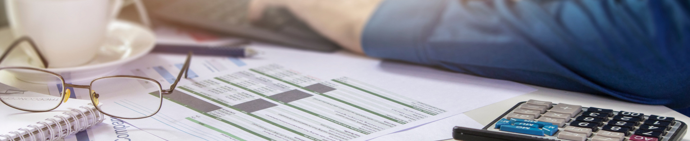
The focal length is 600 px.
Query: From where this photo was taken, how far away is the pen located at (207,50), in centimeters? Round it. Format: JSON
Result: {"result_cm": 59}
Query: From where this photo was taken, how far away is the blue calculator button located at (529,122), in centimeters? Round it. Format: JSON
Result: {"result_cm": 39}
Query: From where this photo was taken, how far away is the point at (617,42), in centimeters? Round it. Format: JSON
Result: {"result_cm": 44}
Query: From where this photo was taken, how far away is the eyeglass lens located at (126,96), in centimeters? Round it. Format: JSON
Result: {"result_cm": 46}
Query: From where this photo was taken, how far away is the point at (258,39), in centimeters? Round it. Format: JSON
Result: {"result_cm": 66}
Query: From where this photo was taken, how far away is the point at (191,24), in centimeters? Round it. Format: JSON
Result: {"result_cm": 70}
